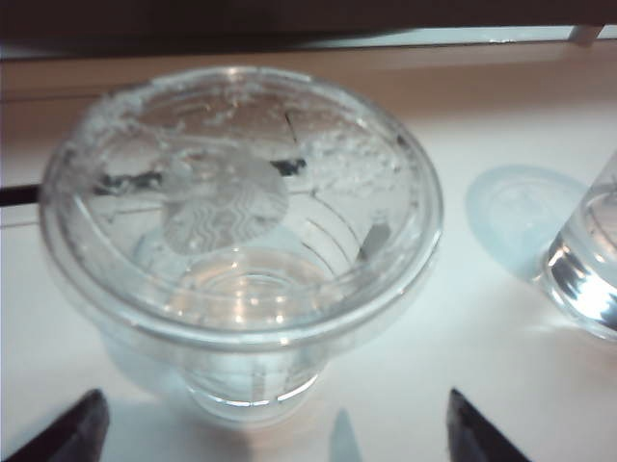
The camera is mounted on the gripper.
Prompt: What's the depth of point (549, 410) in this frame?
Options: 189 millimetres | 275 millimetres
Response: 189 millimetres

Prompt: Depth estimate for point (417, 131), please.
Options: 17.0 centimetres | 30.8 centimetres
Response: 30.8 centimetres

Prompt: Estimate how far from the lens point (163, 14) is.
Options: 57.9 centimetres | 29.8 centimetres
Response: 29.8 centimetres

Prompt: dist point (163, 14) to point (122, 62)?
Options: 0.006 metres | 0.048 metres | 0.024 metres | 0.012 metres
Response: 0.048 metres

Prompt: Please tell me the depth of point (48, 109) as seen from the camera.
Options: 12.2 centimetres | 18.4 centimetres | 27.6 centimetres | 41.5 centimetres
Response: 27.6 centimetres

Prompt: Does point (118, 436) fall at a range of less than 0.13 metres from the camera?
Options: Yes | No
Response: No

